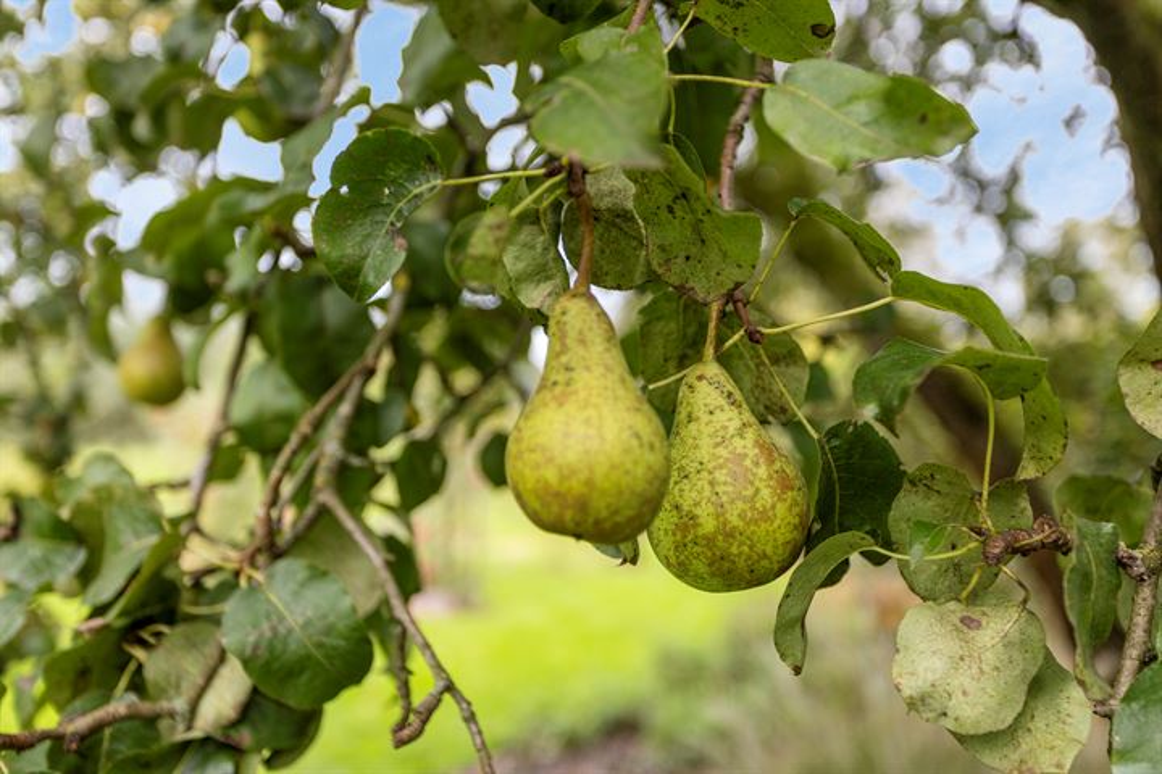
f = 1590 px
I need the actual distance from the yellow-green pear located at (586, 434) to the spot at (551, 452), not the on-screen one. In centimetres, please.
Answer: 1.4 cm
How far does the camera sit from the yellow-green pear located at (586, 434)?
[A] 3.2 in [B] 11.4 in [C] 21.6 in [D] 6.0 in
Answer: C
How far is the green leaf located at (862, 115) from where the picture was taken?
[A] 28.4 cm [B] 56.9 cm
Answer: B
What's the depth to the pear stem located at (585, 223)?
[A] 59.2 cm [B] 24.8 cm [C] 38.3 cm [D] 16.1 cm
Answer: A
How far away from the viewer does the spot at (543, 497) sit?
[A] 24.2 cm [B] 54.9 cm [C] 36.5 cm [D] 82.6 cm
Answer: B
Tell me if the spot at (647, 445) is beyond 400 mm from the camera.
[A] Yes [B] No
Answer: A
